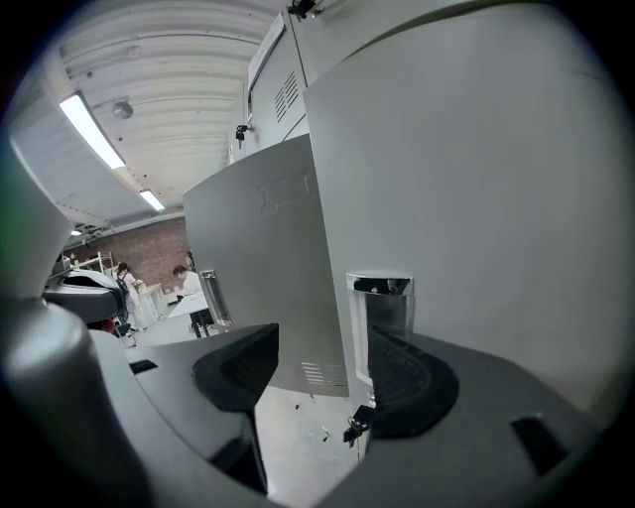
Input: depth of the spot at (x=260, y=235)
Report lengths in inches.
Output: About 7.3 inches
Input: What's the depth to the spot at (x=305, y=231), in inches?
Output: About 6.8 inches
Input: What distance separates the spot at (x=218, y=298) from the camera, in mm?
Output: About 231 millimetres
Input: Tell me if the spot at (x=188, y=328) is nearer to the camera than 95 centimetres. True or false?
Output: False
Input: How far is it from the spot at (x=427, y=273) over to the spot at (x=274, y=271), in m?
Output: About 0.168 metres
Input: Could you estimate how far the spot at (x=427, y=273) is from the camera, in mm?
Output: About 92 millimetres
